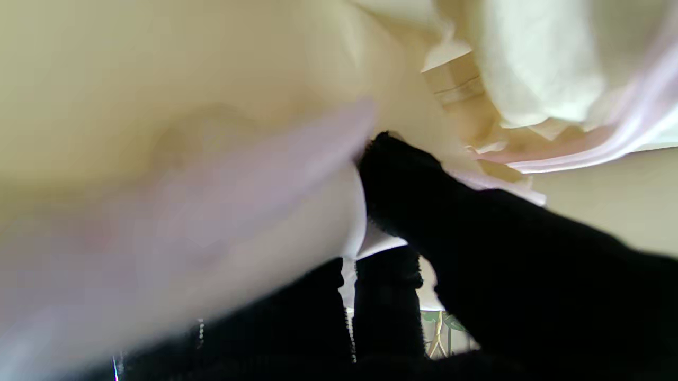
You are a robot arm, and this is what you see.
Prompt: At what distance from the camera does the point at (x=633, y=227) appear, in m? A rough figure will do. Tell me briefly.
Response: It's roughly 0.39 m from the lens.

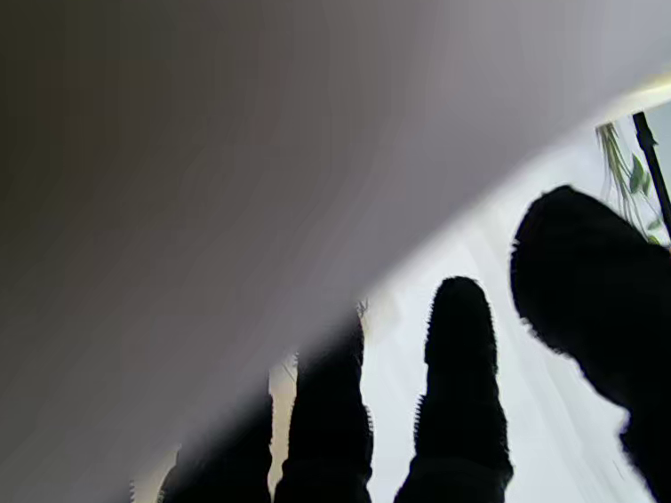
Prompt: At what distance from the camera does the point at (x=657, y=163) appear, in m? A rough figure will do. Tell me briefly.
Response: It's roughly 1.00 m from the lens.

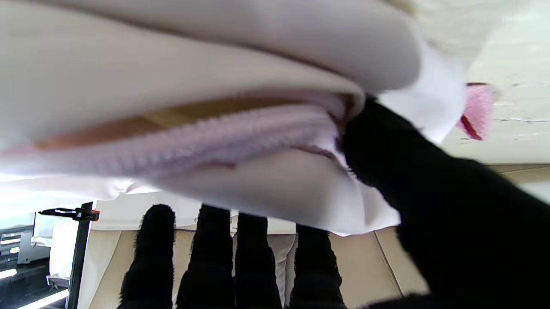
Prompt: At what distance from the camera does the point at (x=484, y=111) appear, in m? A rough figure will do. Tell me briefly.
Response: It's roughly 0.14 m from the lens.

